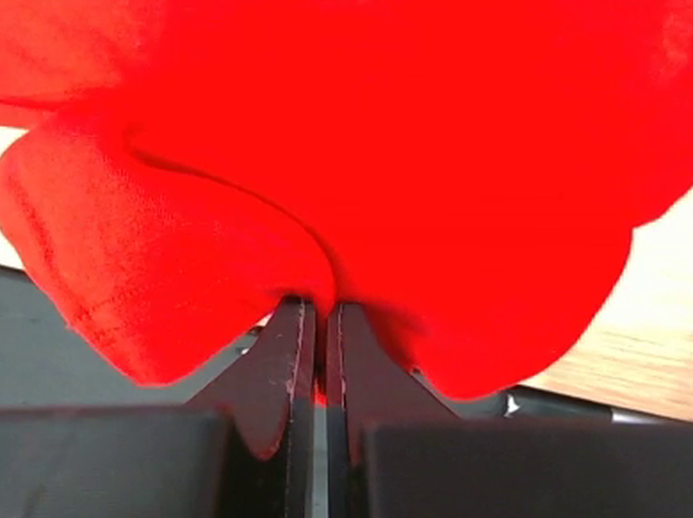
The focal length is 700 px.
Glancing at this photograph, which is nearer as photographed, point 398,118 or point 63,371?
point 398,118

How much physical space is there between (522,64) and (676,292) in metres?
0.096

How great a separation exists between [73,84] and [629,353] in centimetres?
22.6

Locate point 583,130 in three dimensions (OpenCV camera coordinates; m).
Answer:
(0.081, -0.044, 0.236)

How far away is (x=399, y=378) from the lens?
0.099 meters

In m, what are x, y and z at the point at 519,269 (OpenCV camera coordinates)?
(0.056, 0.003, 0.227)

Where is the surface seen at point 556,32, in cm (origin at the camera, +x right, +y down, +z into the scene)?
(7.1, -7.6, 23.3)

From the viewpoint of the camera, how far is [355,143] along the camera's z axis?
0.236 m

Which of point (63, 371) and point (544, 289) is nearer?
point (544, 289)

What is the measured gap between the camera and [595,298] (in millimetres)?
238

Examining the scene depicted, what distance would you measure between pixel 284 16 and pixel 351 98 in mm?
39

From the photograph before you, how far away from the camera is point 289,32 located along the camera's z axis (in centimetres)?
24.3

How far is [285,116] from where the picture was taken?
0.779ft

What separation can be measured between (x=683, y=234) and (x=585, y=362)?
0.185 ft

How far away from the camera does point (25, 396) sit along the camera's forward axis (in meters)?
0.279

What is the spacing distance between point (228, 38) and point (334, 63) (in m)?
0.040

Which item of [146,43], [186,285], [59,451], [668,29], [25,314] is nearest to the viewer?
[59,451]

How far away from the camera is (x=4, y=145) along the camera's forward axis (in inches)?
10.48

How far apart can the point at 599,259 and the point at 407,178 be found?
0.072 m

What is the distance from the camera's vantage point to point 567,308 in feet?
0.763

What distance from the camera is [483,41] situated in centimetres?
23.7

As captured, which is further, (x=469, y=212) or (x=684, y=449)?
(x=469, y=212)

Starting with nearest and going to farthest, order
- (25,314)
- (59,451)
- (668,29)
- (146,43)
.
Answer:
1. (59,451)
2. (668,29)
3. (146,43)
4. (25,314)
